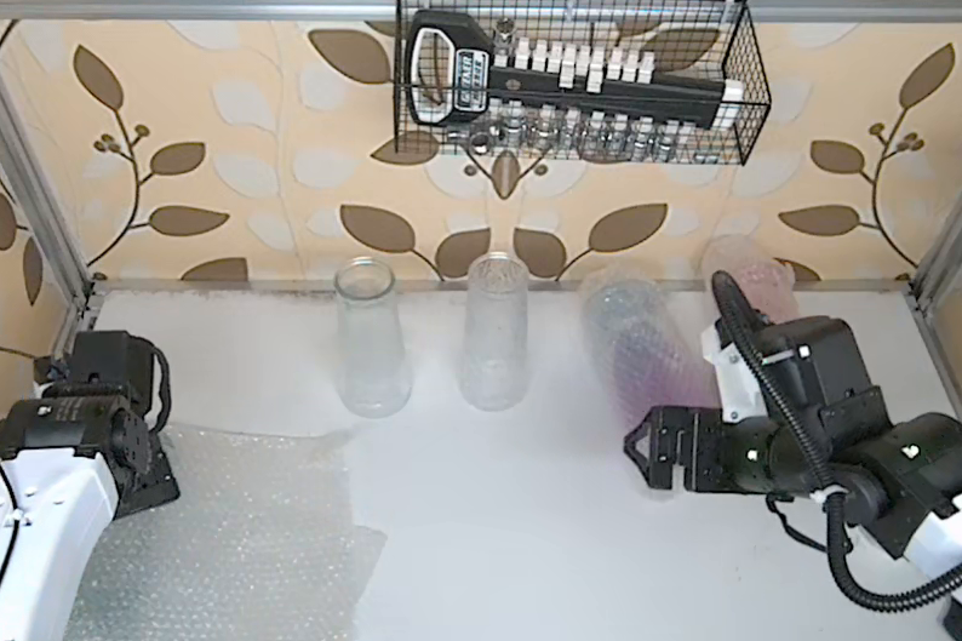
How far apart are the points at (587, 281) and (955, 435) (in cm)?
62.9
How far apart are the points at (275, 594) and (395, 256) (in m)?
0.51
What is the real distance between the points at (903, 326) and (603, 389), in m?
0.45
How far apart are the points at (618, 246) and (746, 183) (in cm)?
18.3
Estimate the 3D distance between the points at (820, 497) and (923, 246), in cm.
83.0
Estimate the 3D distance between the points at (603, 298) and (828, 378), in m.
0.53
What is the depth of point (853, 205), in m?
1.16
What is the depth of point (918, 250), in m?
1.22
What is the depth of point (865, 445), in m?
0.55
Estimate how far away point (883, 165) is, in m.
1.11
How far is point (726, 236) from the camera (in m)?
1.19
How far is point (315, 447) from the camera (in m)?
1.05
